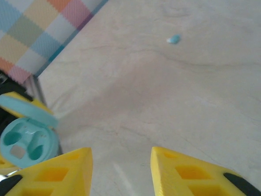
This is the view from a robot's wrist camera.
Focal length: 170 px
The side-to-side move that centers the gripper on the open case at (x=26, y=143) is 0.09 meters to the left.
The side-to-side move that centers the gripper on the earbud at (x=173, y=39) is 0.12 meters to the right.
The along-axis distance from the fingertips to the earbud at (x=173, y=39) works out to 0.34 meters.
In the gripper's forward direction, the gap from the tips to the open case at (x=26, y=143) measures 0.05 meters.
